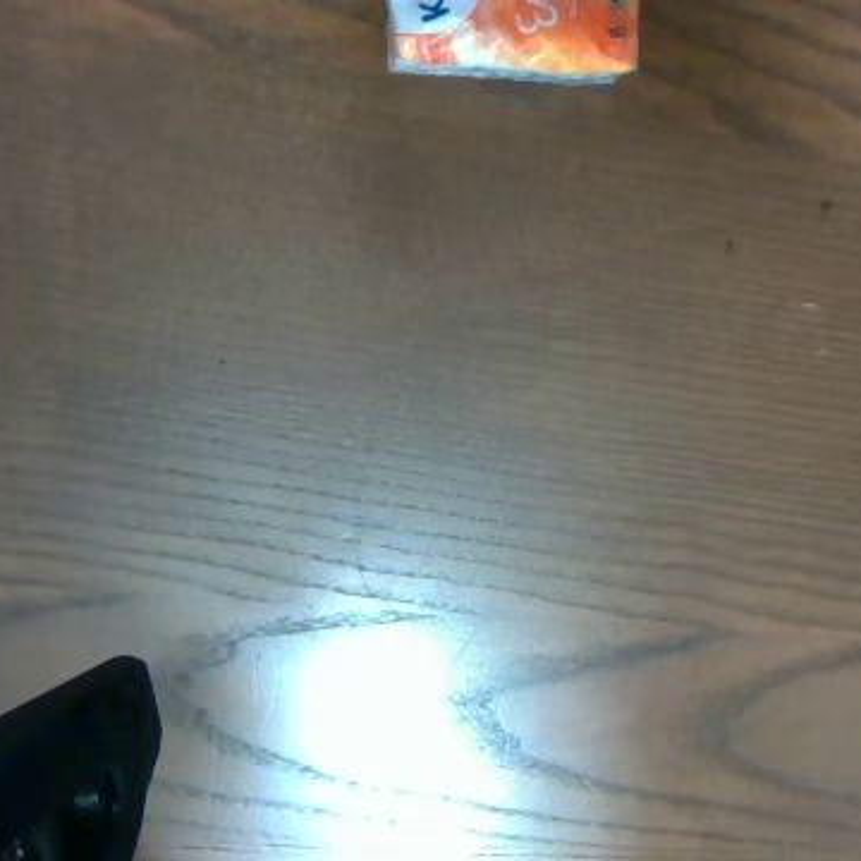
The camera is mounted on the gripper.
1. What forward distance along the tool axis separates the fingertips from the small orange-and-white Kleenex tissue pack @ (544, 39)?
approximately 18.1 cm
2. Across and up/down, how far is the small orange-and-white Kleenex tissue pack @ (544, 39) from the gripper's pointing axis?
0.7 cm to the right, 7.6 cm up
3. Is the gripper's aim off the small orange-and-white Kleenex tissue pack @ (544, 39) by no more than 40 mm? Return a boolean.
false
